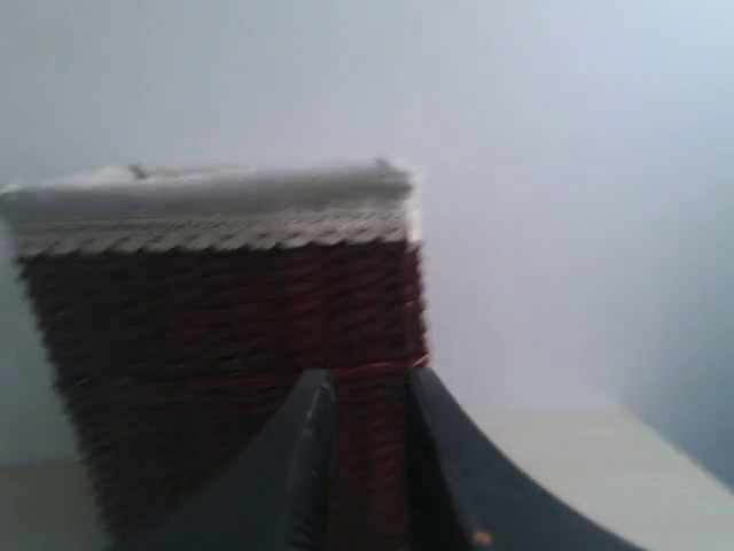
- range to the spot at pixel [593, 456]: 65 centimetres.
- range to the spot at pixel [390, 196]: 40 centimetres.
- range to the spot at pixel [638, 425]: 72 centimetres.
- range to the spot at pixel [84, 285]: 41 centimetres.
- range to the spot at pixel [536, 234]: 69 centimetres.
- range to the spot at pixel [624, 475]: 61 centimetres.
